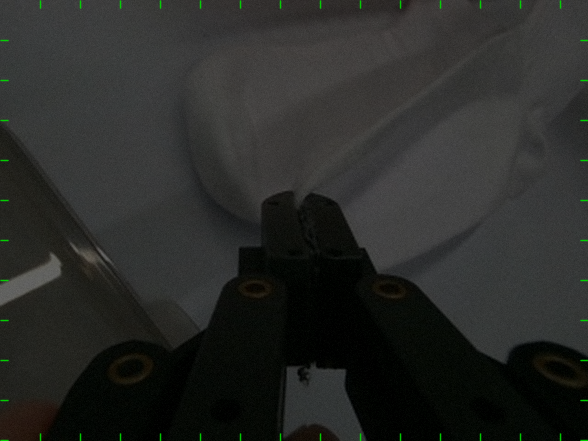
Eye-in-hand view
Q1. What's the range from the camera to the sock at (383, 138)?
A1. Depth: 17.3 centimeters.

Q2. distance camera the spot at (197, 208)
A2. Roughly 13.7 centimeters from the viewpoint.

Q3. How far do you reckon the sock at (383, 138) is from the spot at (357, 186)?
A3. I get 2.7 centimeters.

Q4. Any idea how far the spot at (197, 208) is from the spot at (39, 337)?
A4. It comes to 6.2 centimeters.

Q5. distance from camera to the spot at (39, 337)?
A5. Approximately 9.7 centimeters.

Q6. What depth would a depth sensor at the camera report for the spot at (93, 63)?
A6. Estimated at 14.1 centimeters.

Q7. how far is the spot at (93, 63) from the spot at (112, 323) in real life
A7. About 9.7 centimeters apart.

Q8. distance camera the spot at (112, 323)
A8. 10.6 centimeters or so.

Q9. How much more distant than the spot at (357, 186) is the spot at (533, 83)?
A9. I'd say 7.4 centimeters.

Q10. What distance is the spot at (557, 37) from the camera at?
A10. Approximately 23.1 centimeters.

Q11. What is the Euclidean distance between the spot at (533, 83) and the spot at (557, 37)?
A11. About 2.5 centimeters apart.

